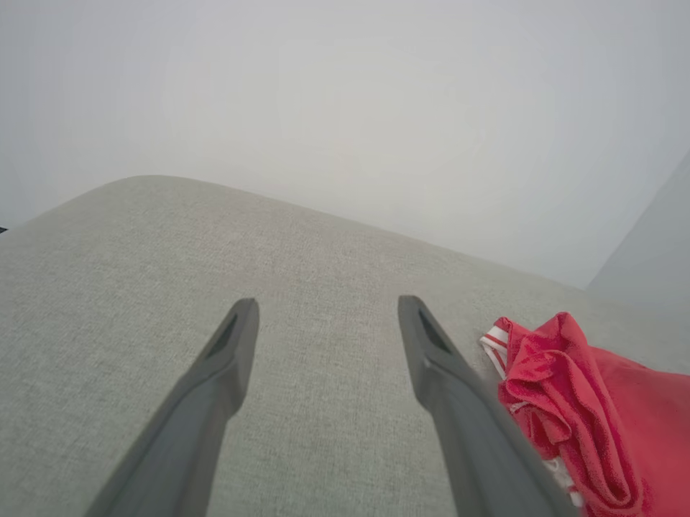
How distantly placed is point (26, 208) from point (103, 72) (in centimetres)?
40.0

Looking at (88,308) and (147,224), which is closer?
(88,308)

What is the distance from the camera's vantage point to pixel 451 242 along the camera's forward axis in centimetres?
74.7

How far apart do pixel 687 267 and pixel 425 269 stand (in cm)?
81.4

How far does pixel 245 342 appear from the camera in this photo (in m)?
0.091

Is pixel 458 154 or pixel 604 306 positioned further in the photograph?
pixel 458 154

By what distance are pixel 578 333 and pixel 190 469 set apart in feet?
0.849

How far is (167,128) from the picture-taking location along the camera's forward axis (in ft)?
2.213

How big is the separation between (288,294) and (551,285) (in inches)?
14.87

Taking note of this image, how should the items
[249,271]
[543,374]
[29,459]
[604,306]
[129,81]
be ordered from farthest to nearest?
1. [129,81]
2. [604,306]
3. [249,271]
4. [543,374]
5. [29,459]

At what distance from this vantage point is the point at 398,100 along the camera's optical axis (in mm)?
629

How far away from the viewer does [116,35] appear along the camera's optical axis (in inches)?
23.84

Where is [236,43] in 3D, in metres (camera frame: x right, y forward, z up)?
(-0.184, 0.602, 0.368)

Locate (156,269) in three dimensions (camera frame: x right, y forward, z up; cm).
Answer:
(-16.3, 29.9, -0.9)

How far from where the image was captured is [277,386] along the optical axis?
0.228 m

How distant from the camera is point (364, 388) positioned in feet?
0.798

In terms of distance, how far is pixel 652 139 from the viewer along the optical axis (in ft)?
2.067

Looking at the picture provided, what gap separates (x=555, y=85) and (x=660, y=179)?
0.287 m

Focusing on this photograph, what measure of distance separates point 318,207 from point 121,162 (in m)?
0.419

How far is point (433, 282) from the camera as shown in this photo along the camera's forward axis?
15.31 inches

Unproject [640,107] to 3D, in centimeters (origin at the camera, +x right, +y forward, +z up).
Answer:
(51.1, 60.7, 26.2)

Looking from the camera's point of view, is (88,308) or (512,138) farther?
(512,138)

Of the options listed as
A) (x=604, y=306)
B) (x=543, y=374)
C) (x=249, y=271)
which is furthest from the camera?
(x=604, y=306)
